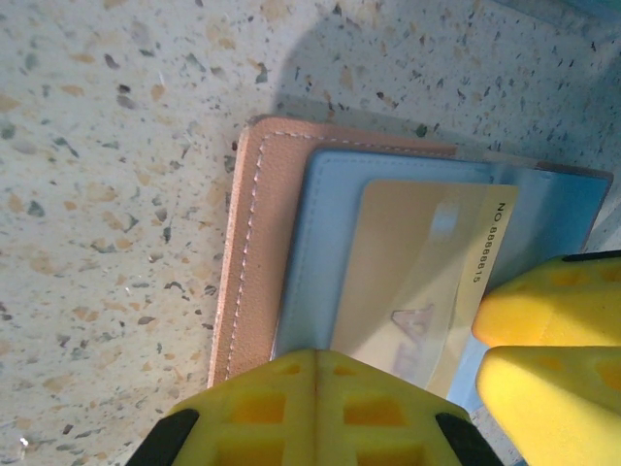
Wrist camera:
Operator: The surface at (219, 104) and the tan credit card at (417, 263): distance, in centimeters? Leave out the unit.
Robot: 6.2
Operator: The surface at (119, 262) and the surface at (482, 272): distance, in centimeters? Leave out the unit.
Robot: 10.0
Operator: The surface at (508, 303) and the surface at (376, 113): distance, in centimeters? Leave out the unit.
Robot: 7.4
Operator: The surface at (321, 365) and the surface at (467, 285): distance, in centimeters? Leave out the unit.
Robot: 5.7
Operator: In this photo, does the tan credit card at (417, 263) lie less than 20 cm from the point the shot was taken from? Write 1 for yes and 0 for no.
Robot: 1
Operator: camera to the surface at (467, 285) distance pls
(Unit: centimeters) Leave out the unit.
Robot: 11.4
